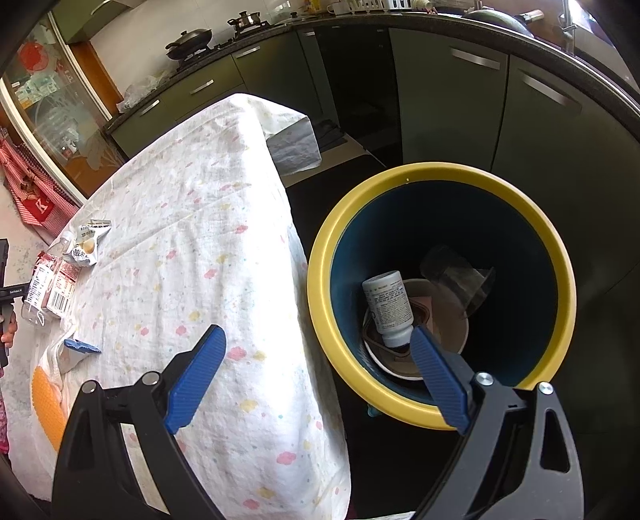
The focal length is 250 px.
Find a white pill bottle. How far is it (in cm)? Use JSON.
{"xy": [385, 308], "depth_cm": 25.8}
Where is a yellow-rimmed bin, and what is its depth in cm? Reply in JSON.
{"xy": [399, 400], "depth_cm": 12.8}
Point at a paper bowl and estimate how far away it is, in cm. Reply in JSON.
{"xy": [447, 320], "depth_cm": 27.8}
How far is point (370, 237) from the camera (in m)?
0.25
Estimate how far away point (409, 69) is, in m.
0.51
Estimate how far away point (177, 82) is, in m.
0.94
